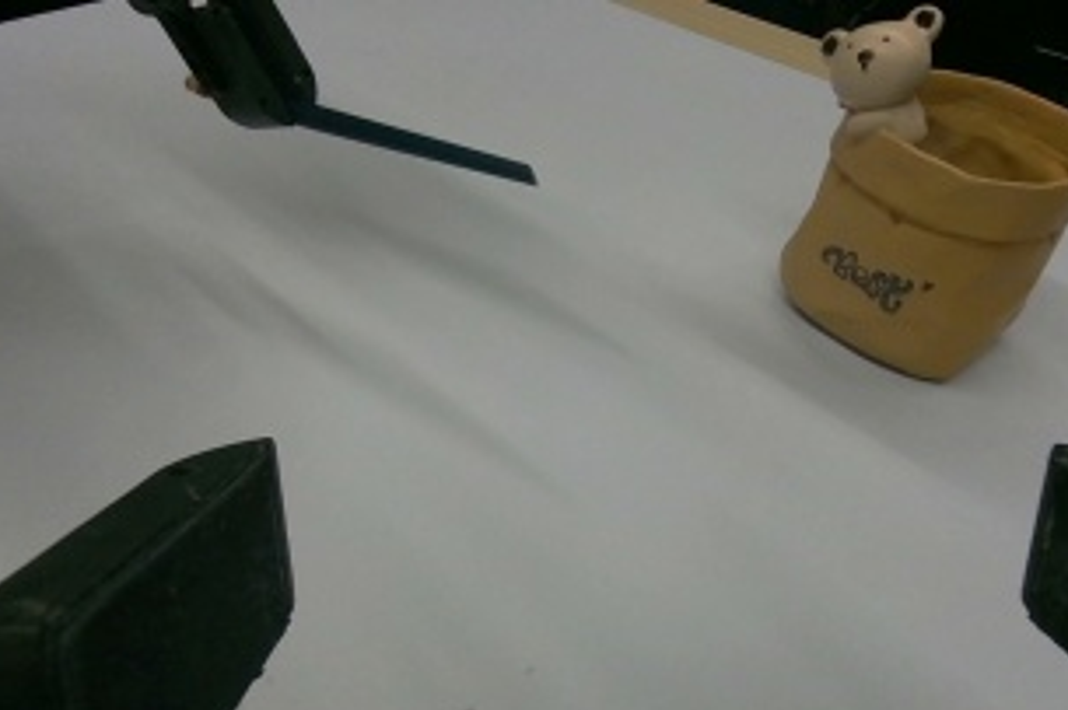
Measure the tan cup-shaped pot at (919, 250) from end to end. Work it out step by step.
Actual size ≈ 9.8 cm
Endpoints: (868, 355), (1002, 86)
Size in pixels = √((1002 - 868)² + (355 - 86)²) = 301 px
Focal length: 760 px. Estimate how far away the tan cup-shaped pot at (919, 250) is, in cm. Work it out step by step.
Depth = focal length · actual size / size in pixels = 760 · 9.8 / 301 = 24.7 cm
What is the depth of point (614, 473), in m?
0.233
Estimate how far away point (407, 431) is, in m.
0.243
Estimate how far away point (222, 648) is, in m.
0.072
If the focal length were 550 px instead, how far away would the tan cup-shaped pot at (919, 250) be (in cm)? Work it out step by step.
Depth = focal length · actual size / size in pixels = 550 · 9.8 / 301 = 17.9 cm
